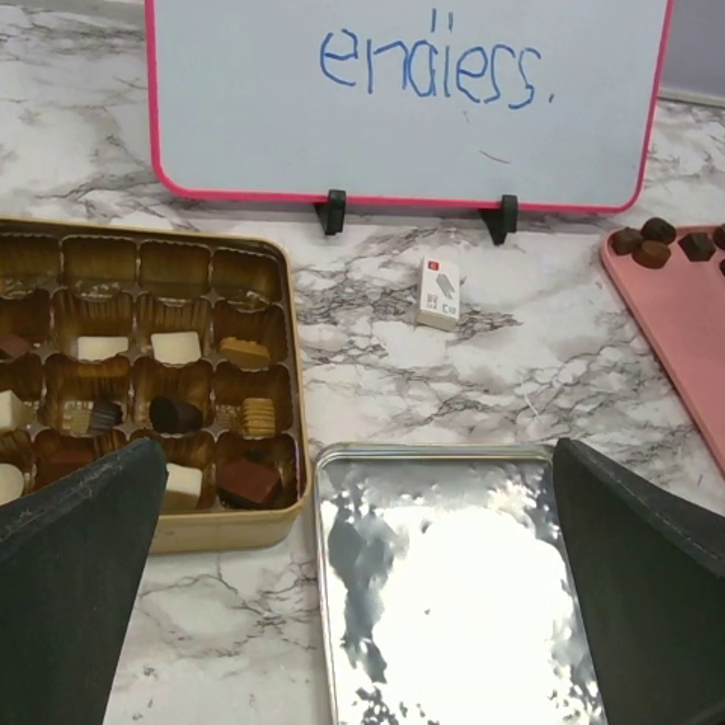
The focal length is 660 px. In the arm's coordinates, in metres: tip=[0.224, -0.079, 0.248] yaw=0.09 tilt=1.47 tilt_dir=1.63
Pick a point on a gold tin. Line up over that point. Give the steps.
Gold tin: at (59, 280)
Going straight down, the gripper lands at: (241, 655)
Offset right in the picture ≈ -0.132 m
Offset up in the picture ≈ 0.195 m
Picture right, in the arm's axes = (cos(yaw), sin(yaw)) = (cos(0.09), sin(0.09)) = (0.996, 0.090)
Picture up, in the arm's axes = (-sin(yaw), cos(yaw)) = (-0.090, 0.996)
Move = offset right × picture right + offset up × picture up = -0.132 × (0.996, 0.090) + 0.195 × (-0.090, 0.996) = (-0.149, 0.182) m
New position = tip + move = (0.224, -0.079) + (-0.149, 0.182) = (0.075, 0.103) m
Distance to move = √((-0.149)² + 0.182²) = 0.235 m
Lined up to begin with (within 0.02 m)? 0.235 ≥ 0.02, so no
